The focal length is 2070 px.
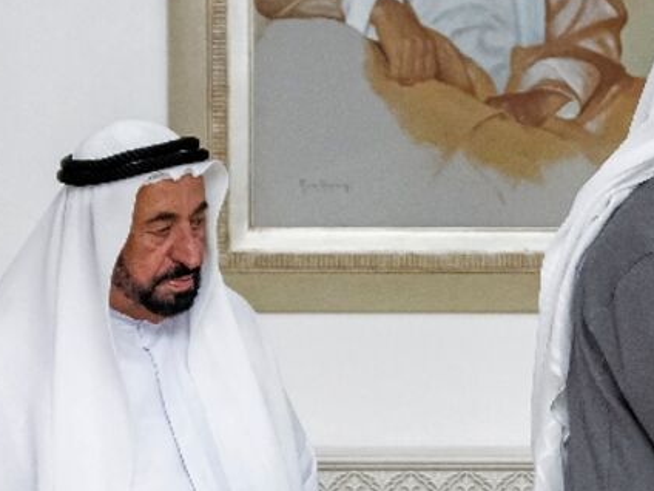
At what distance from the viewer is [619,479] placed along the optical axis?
10.5 ft

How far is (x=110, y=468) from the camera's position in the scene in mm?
3702

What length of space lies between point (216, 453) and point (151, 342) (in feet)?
0.82

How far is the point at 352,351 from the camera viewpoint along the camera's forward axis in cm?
552

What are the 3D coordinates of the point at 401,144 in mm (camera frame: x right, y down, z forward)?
(200, -270, 5520)

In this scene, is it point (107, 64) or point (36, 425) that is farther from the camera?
point (107, 64)

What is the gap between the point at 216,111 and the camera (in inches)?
217

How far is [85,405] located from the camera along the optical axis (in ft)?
12.2

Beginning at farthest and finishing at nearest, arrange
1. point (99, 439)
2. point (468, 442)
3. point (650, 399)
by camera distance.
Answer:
point (468, 442)
point (99, 439)
point (650, 399)

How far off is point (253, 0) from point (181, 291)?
1826mm

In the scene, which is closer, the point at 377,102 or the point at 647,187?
the point at 647,187

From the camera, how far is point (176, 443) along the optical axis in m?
3.81

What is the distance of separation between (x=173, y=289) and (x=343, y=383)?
68.3 inches

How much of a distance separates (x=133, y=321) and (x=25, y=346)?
0.73 ft

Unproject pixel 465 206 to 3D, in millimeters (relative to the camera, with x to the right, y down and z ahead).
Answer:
(368, -105, 5509)

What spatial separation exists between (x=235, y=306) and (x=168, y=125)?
152 cm

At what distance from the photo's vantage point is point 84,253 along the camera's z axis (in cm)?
382

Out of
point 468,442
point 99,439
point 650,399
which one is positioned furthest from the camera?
point 468,442

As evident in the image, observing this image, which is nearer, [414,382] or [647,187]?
[647,187]

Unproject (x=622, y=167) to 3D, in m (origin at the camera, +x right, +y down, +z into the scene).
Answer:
(0.48, -0.13, 3.32)

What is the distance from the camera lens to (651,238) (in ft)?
10.6

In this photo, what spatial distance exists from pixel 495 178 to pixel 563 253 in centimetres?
218

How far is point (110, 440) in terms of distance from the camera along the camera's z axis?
3.72m
